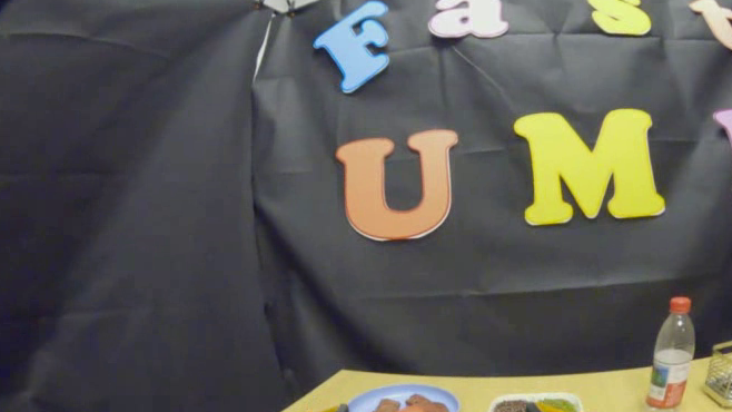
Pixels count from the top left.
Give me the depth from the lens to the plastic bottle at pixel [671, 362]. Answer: It's about 12.2 in away.
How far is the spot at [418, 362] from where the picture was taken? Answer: Its depth is about 32.4 in.
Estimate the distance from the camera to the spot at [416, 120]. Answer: Close to 37.1 in.
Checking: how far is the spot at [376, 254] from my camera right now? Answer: It's 36.0 in away.
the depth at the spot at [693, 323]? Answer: The depth is 22.0 in.
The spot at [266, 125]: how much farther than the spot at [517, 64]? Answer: 6.6 in behind.
